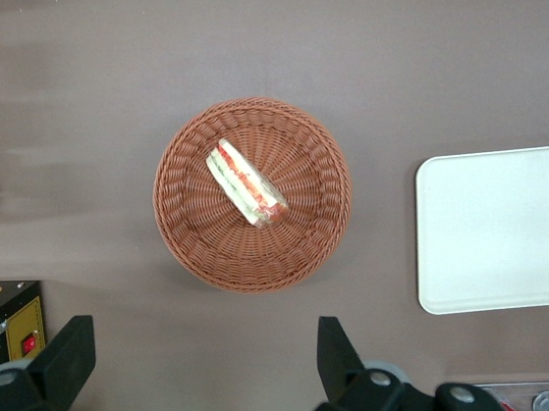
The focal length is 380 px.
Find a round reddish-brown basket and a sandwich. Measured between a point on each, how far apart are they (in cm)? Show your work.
Round reddish-brown basket: at (186, 225), depth ≈ 60.8 cm
Sandwich: at (246, 185), depth ≈ 51.8 cm
Gap across the image ≈ 11.1 cm
Depth gap = 60.8 - 51.8 = 9.0 cm
Distance = sqrt(gap across the image^2 + depth gap^2) = sqrt(11.1^2 + 9.0^2) = 14.3 cm
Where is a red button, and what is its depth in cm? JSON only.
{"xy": [29, 344], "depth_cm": 60.4}
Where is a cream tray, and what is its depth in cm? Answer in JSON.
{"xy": [485, 229], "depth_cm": 61.9}
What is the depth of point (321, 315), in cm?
64.7
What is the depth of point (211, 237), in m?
0.617
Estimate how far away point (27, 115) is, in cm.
60.5
